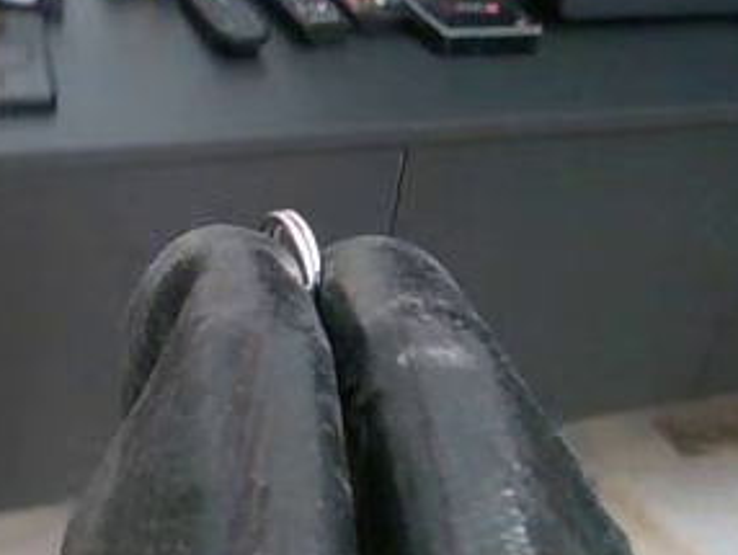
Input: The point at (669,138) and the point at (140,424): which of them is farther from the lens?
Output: point at (669,138)
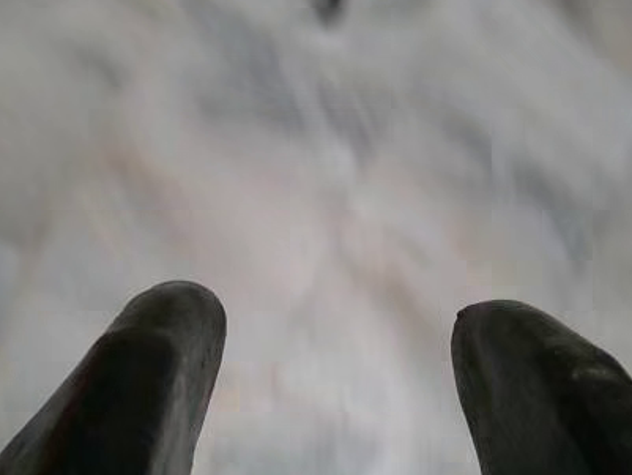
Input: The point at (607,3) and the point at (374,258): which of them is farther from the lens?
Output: point at (607,3)
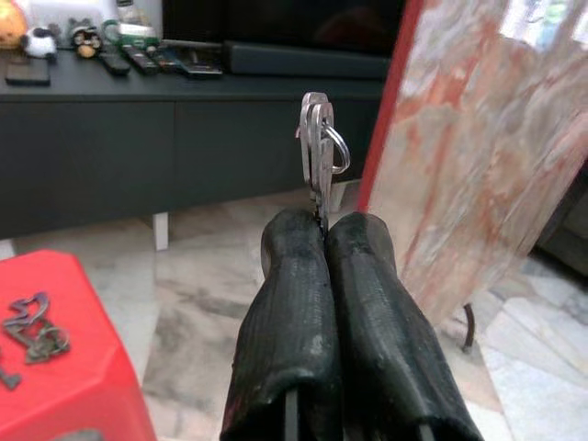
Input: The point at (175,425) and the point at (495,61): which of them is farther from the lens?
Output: point at (175,425)
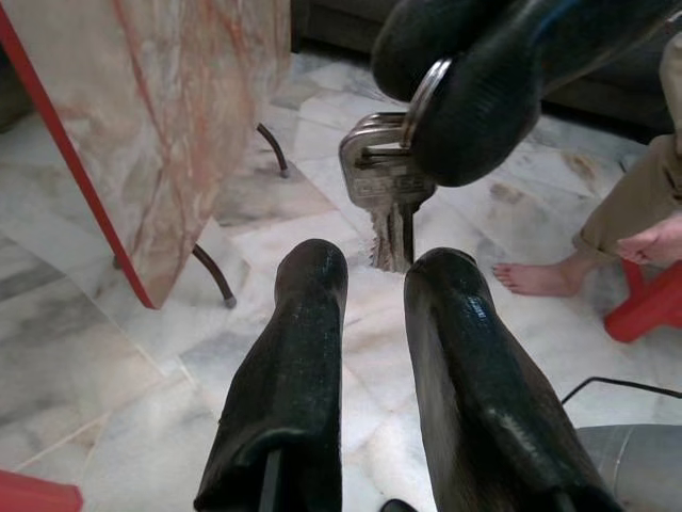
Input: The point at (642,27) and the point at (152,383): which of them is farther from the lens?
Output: point at (152,383)
